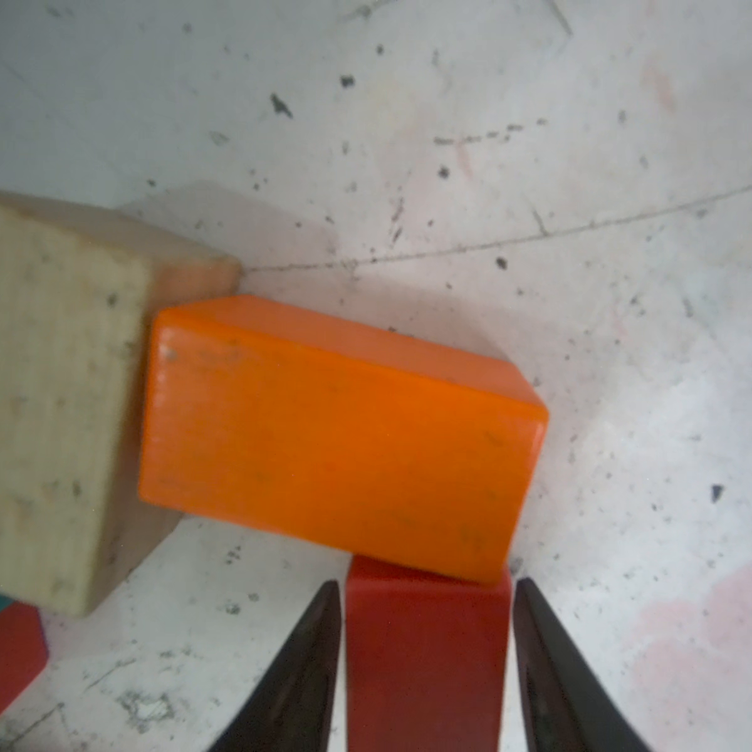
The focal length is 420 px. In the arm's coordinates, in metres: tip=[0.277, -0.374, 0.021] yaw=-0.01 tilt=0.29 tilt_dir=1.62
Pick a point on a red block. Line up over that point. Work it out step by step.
Red block: at (425, 650)
Spot straight below the gripper: (428, 605)
Offset right in the image ≈ -0.001 m
Offset up in the image ≈ 0.009 m (measured in the arm's xy plane; from this camera angle, the point appears below the landing spot)
Image right, in the arm's axes = (cos(yaw), sin(yaw)) = (cos(-0.01), sin(-0.01)) = (1.000, -0.010)
Image up, in the arm's axes = (-sin(yaw), cos(yaw)) = (0.010, 1.000)
Move = offset right * image right + offset up * image up = -0.001 * (1.000, -0.010) + 0.009 * (0.010, 1.000) = (-0.001, 0.009) m
New position = tip + move = (0.277, -0.374) + (-0.001, 0.009) = (0.276, -0.365) m
Distance to move = sqrt((-0.001)^2 + 0.009^2) = 0.009 m
Already lined up (within 0.02 m)? 0.009 < 0.02, so yes
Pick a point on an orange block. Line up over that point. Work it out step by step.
Orange block: at (337, 443)
Spot straight below the gripper: (428, 605)
Offset right in the image ≈ -0.013 m
Offset up in the image ≈ 0.045 m
Image right, in the arm's axes = (cos(yaw), sin(yaw)) = (cos(-0.01), sin(-0.01)) = (1.000, -0.010)
Image up, in the arm's axes = (-sin(yaw), cos(yaw)) = (0.010, 1.000)
Move = offset right * image right + offset up * image up = -0.013 * (1.000, -0.010) + 0.045 * (0.010, 1.000) = (-0.013, 0.045) m
New position = tip + move = (0.277, -0.374) + (-0.013, 0.045) = (0.264, -0.329) m
Distance to move = sqrt((-0.013)^2 + 0.045^2) = 0.047 m
Already lined up (within 0.02 m)? 0.047 >= 0.02, so no
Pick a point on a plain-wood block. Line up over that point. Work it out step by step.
Plain-wood block: at (30, 402)
Spot straight below the gripper: (428, 605)
Offset right in the image ≈ -0.059 m
Offset up in the image ≈ 0.050 m
Image right, in the arm's axes = (cos(yaw), sin(yaw)) = (cos(-0.01), sin(-0.01)) = (1.000, -0.010)
Image up, in the arm's axes = (-sin(yaw), cos(yaw)) = (0.010, 1.000)
Move = offset right * image right + offset up * image up = -0.059 * (1.000, -0.010) + 0.050 * (0.010, 1.000) = (-0.058, 0.051) m
New position = tip + move = (0.277, -0.374) + (-0.058, 0.051) = (0.219, -0.323) m
Distance to move = sqrt((-0.058)^2 + 0.051^2) = 0.077 m
Already lined up (within 0.02 m)? 0.077 >= 0.02, so no
